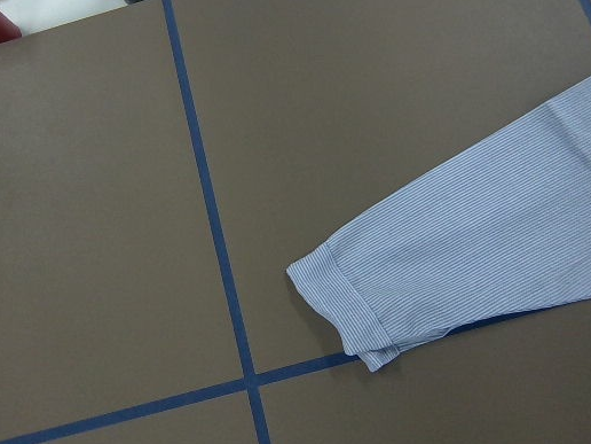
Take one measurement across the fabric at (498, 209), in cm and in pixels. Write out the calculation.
True span ≈ 15.2 cm
Edges: (466, 151), (554, 306)
Apparent span = √((554 − 466)² + (306 − 151)²) = 178 px
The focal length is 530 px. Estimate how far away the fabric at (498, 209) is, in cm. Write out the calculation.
Depth = focal length × true span / apparent span = 530 × 15.2 / 178 = 45.3 cm
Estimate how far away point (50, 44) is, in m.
0.567
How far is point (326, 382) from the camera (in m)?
0.456
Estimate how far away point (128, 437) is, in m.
0.461
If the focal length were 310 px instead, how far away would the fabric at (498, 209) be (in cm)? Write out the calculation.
Depth = focal length × true span / apparent span = 310 × 15.2 / 178 = 26.5 cm
